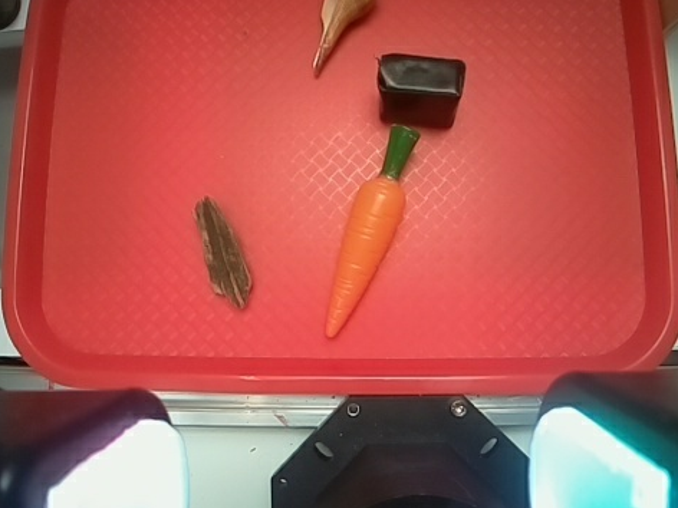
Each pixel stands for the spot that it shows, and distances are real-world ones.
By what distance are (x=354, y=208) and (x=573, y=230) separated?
0.140 metres

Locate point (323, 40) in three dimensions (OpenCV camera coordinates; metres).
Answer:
(-0.010, -0.138, 0.303)

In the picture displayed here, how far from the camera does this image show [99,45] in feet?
1.031

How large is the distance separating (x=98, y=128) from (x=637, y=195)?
0.356m

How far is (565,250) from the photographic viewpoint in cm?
29.4

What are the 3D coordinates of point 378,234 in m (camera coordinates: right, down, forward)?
(0.023, -0.011, 0.280)

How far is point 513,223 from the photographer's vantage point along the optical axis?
296 mm

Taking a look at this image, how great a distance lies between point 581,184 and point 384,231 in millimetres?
133

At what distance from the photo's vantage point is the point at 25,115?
29.9 centimetres

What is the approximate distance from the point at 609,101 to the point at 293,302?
0.244m

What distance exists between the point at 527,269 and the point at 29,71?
35.0 cm

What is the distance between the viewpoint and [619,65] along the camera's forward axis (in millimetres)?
302

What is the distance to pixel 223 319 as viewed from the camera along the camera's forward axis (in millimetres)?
299

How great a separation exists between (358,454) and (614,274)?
19.2cm

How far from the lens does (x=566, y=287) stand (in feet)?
0.957

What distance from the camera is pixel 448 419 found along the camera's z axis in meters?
0.268

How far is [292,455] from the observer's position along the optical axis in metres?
0.275

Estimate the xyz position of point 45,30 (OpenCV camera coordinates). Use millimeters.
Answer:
(-201, -152, 307)
